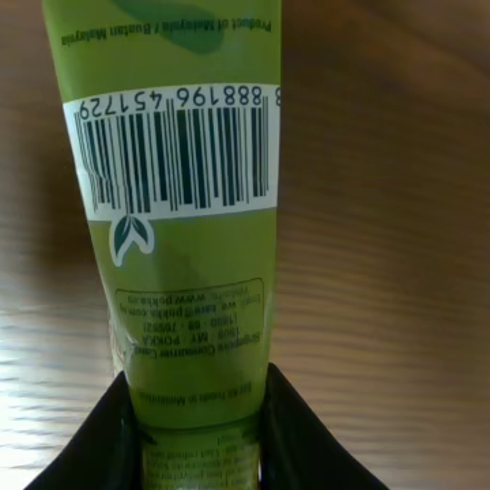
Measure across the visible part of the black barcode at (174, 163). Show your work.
True size: about 1.6 cm
Edge pixels: (170, 99), (178, 209)
Size in pixels = sqrt((178 - 170)^2 + (209 - 99)^2) = 110 px
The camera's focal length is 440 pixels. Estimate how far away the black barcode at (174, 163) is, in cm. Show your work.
Depth = focal length * true size / size in pixels = 440 * 1.6 / 110 = 6.4 cm
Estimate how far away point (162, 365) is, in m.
0.073
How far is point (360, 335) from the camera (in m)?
0.164
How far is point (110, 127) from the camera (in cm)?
6.8
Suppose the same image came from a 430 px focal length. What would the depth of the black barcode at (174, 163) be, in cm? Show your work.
Depth = focal length * true size / size in pixels = 430 * 1.6 / 110 = 6.3 cm
